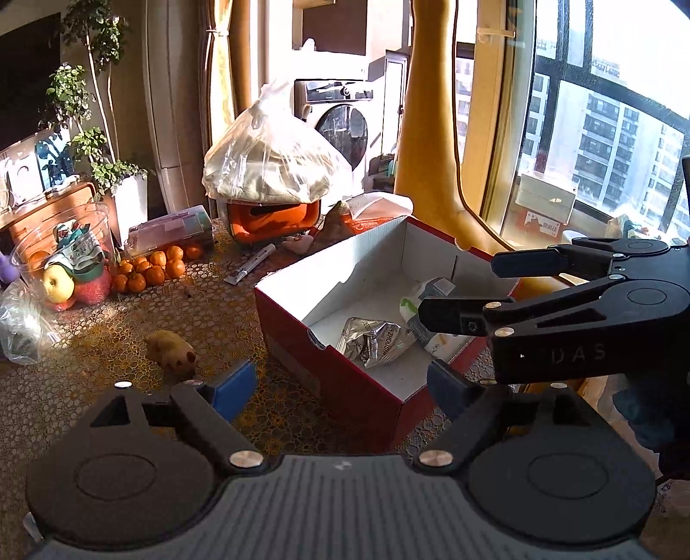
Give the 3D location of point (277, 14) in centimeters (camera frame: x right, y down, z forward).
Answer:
(-31.7, -133.8, 113.4)

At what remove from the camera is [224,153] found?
0.497m

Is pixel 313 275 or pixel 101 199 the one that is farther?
pixel 101 199

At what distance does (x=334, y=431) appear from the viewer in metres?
0.325

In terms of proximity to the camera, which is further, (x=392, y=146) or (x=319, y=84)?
(x=392, y=146)

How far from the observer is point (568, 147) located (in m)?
1.721

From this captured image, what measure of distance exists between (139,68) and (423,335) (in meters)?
1.847

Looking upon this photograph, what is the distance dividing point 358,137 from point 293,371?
198.4cm

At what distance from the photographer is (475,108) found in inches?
31.62

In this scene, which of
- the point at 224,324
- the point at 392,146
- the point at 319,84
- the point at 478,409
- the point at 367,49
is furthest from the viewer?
the point at 392,146

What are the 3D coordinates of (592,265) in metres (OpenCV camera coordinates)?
(0.151, -0.013, 0.151)

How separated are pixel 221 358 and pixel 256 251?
0.271 metres

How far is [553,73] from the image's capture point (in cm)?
147.9

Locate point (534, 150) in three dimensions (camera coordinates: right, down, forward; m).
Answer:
(1.400, -0.990, 1.880)

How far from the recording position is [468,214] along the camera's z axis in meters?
0.730

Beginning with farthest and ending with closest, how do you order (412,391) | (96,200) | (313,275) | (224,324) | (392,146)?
(392,146) → (96,200) → (224,324) → (313,275) → (412,391)

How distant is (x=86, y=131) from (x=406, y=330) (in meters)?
1.769

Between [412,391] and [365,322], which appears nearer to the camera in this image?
[412,391]

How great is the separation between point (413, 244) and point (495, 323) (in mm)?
411

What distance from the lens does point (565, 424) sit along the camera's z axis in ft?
0.219

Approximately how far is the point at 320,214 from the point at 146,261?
36.0 centimetres

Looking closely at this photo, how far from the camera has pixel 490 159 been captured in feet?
2.836

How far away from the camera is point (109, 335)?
41.6 cm
